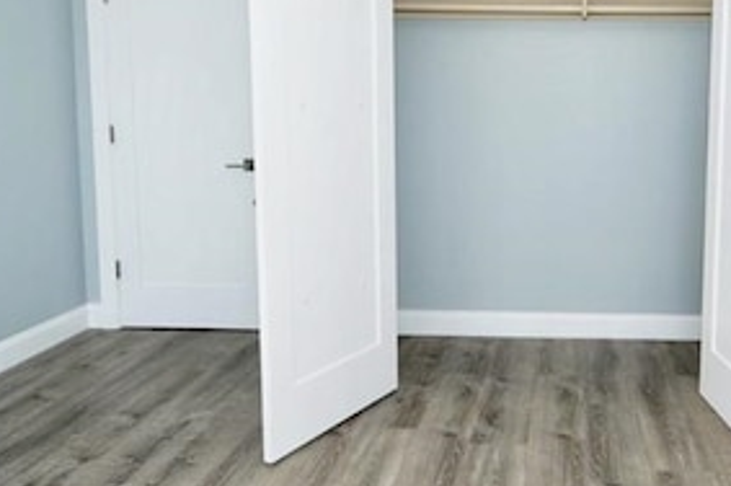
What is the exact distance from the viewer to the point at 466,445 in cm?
262

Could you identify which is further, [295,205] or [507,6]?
[507,6]

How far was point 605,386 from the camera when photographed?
2.93m

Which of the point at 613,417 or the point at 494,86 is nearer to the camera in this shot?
the point at 613,417

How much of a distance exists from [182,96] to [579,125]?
7.13ft

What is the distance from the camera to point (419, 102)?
344 centimetres

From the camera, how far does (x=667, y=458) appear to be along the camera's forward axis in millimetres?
2348

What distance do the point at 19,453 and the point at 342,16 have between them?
2021mm

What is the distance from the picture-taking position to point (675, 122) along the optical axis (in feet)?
10.1

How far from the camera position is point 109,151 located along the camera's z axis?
4097 mm

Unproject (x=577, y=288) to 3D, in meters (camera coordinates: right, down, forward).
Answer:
(1.15, 0.25, 3.42)

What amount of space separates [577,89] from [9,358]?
120 inches

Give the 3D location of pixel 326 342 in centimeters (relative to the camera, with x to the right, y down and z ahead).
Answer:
(-11, 37, 279)

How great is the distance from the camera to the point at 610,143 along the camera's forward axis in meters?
3.21

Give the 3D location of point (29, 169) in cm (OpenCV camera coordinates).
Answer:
(-159, -41, 387)

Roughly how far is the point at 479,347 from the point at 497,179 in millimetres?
878

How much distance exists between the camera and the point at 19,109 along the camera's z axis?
3.77m

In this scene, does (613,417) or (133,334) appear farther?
(133,334)

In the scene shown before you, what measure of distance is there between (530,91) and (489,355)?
136 centimetres

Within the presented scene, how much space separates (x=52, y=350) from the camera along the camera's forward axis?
4062mm

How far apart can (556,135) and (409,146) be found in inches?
30.9

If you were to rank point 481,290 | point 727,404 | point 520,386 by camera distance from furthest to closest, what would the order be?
point 481,290 → point 520,386 → point 727,404

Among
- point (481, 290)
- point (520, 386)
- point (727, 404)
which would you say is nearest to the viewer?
point (727, 404)
